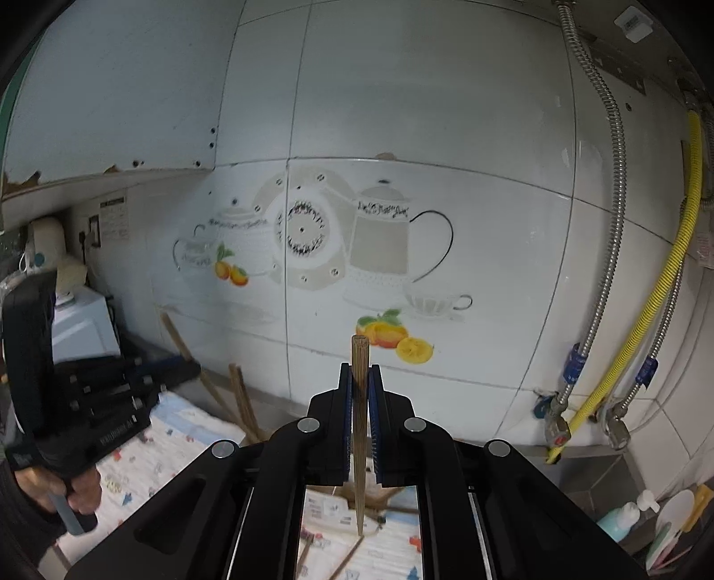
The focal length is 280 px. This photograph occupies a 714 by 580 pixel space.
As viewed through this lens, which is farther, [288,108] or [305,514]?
[305,514]

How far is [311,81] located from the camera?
0.25 m

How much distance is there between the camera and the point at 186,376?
181mm

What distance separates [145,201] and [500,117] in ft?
1.87

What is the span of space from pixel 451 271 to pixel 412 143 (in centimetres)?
14.5

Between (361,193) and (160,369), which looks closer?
(160,369)

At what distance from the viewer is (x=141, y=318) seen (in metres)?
0.50

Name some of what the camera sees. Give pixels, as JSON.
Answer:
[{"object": "yellow gas hose", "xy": [649, 316]}]

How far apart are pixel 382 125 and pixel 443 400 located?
0.35 meters

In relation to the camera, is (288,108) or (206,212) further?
(206,212)

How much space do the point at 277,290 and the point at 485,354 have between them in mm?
281

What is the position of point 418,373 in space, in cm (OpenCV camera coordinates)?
(8.1, 9.0, 34.3)

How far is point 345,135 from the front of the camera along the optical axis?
26.4cm

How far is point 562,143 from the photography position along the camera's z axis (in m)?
0.20

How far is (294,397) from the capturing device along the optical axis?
1.387 ft

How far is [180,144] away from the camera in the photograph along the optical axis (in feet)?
0.81

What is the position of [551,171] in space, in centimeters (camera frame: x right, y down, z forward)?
(21.0, -14.3, 21.4)

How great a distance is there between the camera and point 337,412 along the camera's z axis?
88mm
